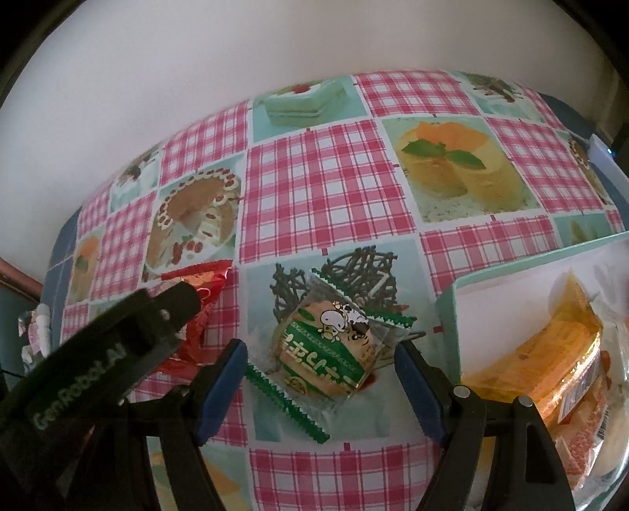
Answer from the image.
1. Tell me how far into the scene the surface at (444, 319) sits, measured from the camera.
About 117 mm.
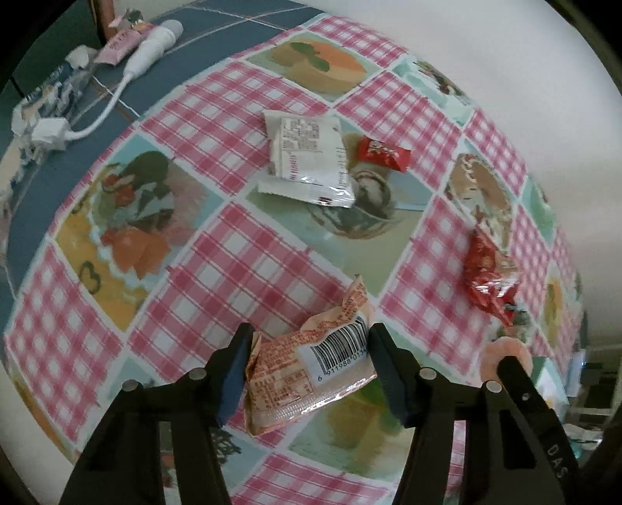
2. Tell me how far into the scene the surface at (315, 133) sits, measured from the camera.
About 151 mm.
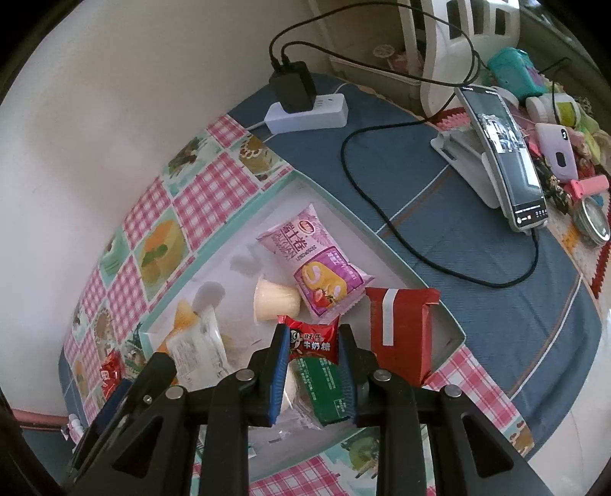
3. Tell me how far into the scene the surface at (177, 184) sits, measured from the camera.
About 338 mm.
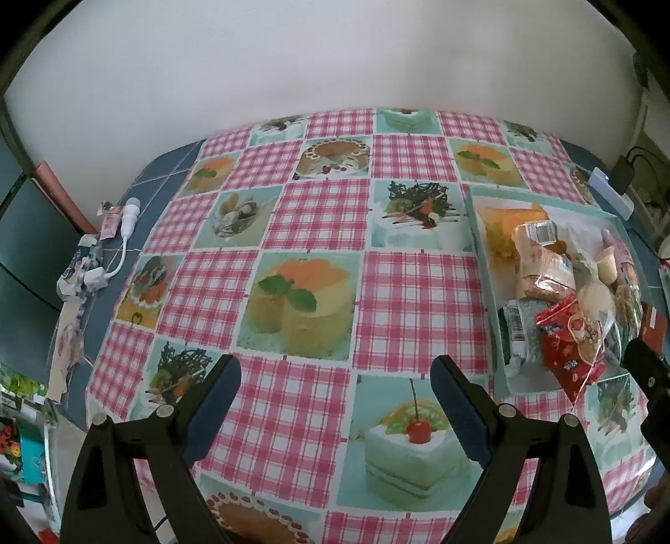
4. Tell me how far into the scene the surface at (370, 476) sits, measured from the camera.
About 159 mm.
